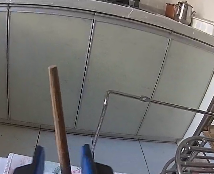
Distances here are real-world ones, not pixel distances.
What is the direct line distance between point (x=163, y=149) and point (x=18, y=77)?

102.8 cm

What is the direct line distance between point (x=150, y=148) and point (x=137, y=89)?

44.5 cm

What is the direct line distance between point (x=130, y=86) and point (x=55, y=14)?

52.3 cm

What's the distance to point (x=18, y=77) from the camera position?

89.4 cm

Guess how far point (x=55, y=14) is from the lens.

78.4 cm

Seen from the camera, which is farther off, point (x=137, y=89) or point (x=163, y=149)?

point (x=163, y=149)

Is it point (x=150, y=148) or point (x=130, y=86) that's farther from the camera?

point (x=150, y=148)

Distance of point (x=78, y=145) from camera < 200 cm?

yes

